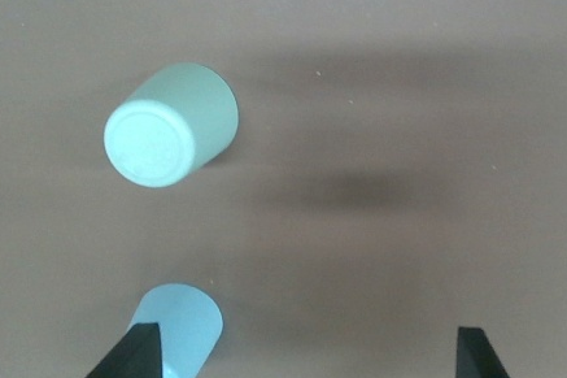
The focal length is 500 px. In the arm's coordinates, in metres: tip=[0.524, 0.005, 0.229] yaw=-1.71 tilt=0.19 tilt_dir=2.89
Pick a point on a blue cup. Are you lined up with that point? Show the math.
Blue cup: at (182, 342)
Spot straight below the gripper: (336, 142)
Offset right in the image ~ -0.116 m
Offset up in the image ~ -0.139 m
Image right, in the arm's axes = (cos(yaw), sin(yaw)) = (cos(-1.71), sin(-1.71)) = (-0.139, -0.990)
Image up, in the arm's axes = (-sin(yaw), cos(yaw)) = (0.990, -0.139)
Move = offset right * image right + offset up * image up = -0.116 * (-0.139, -0.990) + (-0.139) * (0.990, -0.139) = (-0.121, 0.134) m
Target = tip + move = (0.524, 0.005) + (-0.121, 0.134) = (0.403, 0.139) m
Distance to move = sqrt((-0.121)**2 + 0.134**2) = 0.181 m
Lined up (within 0.02 m)? 0.181 >= 0.02, so no
